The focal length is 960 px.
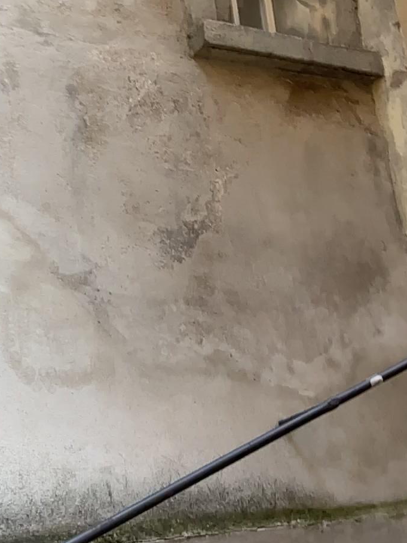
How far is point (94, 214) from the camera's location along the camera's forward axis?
9.32ft

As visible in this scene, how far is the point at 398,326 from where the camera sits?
128 inches

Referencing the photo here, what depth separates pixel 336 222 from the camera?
3.35 metres

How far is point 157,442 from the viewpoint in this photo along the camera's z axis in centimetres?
264

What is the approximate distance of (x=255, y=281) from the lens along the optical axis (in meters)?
3.06

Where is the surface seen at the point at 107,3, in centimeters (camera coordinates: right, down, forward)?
(-32, -89, 312)

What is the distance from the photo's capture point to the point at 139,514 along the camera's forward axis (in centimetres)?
247

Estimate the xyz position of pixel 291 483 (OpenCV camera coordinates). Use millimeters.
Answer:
(246, 597, 2796)

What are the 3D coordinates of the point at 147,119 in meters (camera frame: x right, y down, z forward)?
(-0.18, -0.49, 3.08)

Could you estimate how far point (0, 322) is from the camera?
2.53 metres

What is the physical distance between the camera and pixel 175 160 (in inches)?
121

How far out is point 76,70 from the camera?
2.98 m
